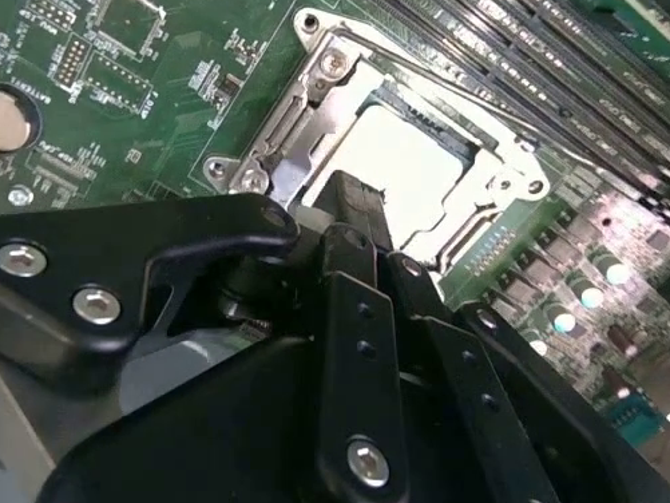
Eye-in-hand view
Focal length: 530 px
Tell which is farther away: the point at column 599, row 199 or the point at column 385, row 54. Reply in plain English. The point at column 599, row 199.
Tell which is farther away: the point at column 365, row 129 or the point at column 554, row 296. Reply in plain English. The point at column 554, row 296.
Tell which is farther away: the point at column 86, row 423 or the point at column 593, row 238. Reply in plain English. The point at column 593, row 238.
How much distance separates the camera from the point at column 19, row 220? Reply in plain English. About 2.9 in.
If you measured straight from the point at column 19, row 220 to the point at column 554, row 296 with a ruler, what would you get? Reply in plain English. About 7.5 in apart.
